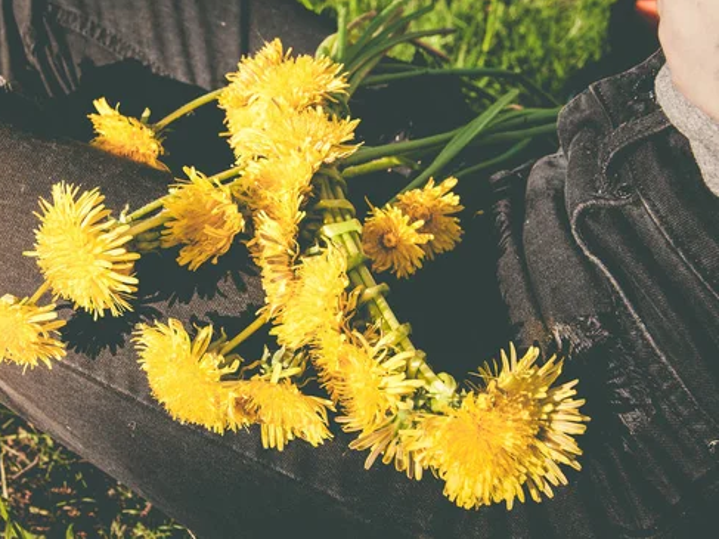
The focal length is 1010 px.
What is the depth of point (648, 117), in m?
0.36
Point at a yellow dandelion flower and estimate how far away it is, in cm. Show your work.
Location: (505, 436)
Endpoints: (439, 476), (573, 392)
Size in the image = √((573 - 439)² + (476 - 392)²) = 158 px
True size ≈ 4.8 cm
Depth = focal length · true size / size in the image = 1010 · 4.8 / 158 = 30.7 cm
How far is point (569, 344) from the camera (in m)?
0.35
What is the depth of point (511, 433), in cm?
30.3
